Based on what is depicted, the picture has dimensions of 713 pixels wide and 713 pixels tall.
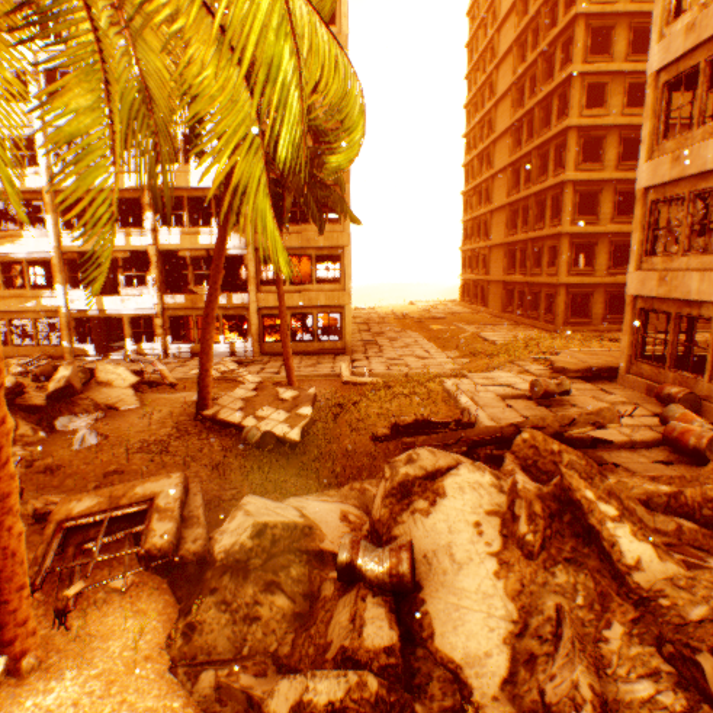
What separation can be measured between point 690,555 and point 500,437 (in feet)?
12.2

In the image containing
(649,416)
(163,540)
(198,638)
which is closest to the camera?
(198,638)

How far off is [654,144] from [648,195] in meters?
1.34

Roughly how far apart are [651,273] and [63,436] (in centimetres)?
1634

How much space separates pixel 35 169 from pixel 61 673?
84.0 ft

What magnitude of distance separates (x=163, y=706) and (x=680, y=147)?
612 inches

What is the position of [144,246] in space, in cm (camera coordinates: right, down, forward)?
(-1094, -564, 2344)

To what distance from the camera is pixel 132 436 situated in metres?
12.0

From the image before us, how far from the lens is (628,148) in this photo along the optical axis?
31336mm

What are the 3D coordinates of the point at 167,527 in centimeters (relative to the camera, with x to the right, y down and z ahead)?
(-253, 229, 606)

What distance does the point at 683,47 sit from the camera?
12.0m

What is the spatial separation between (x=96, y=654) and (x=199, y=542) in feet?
5.13

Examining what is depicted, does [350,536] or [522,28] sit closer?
[350,536]

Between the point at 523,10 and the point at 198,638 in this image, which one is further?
the point at 523,10

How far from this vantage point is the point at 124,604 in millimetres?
5922

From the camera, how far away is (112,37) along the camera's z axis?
4817 mm

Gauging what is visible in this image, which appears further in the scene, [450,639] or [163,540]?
[163,540]

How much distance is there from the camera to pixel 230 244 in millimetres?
23578

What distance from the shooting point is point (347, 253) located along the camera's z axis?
23908 millimetres

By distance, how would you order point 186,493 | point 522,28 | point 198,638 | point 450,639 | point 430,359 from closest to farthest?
point 450,639
point 198,638
point 186,493
point 430,359
point 522,28

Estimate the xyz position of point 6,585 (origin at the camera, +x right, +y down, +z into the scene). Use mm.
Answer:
(-3492, 2287, 4453)

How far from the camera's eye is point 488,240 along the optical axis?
1739 inches

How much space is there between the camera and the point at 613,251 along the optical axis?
33081 millimetres
